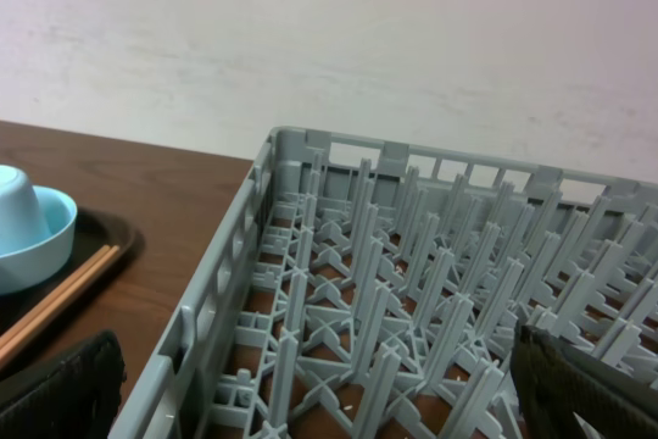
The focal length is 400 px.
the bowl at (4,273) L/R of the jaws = Left
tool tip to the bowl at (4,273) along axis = 17.8 centimetres
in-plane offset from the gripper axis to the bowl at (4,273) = 23.1 centimetres left, 9.0 centimetres down
